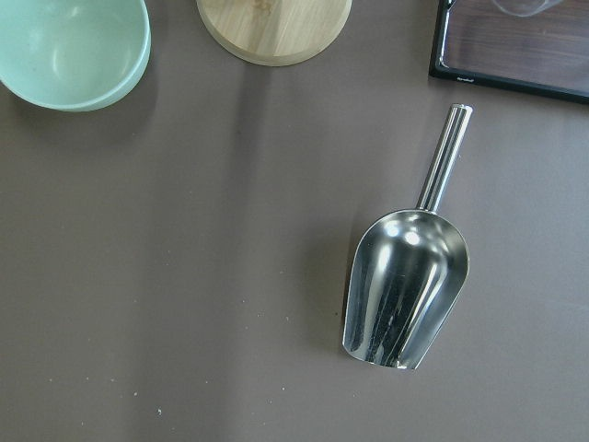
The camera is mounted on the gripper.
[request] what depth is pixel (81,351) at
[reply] I'd estimate 387 millimeters.
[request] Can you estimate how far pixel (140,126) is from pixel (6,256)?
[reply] roughly 170 millimeters
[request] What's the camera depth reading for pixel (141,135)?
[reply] Its depth is about 401 millimeters.
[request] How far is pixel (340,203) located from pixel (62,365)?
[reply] My estimate is 295 millimeters.
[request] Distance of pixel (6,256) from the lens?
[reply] Maybe 390 millimeters.
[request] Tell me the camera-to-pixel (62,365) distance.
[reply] It's roughly 385 millimeters from the lens.
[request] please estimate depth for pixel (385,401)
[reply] Pixel (385,401) sits about 392 millimeters away.
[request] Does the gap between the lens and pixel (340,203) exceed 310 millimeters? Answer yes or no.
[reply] Yes
